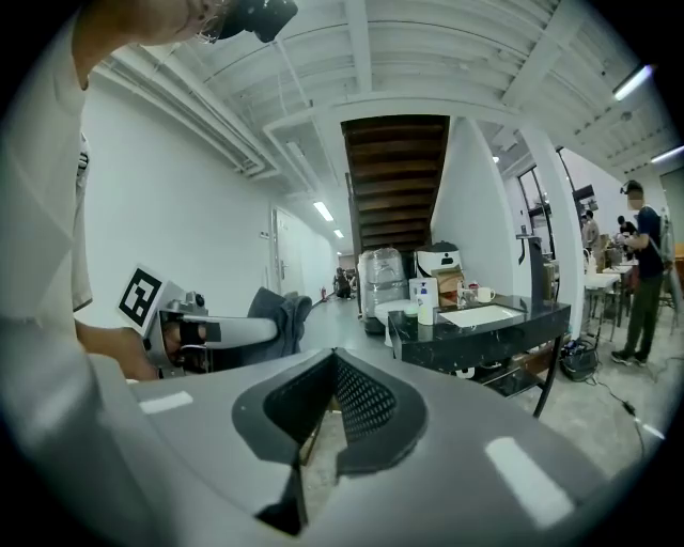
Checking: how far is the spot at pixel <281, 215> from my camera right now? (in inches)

103.6 in

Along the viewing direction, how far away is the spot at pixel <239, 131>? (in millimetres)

1095 mm

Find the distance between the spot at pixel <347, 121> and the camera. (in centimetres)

139.7 cm

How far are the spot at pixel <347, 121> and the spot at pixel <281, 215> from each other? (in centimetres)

177.8 cm

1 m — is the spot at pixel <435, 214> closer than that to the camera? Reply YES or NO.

NO

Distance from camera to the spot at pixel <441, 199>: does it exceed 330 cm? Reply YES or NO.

NO

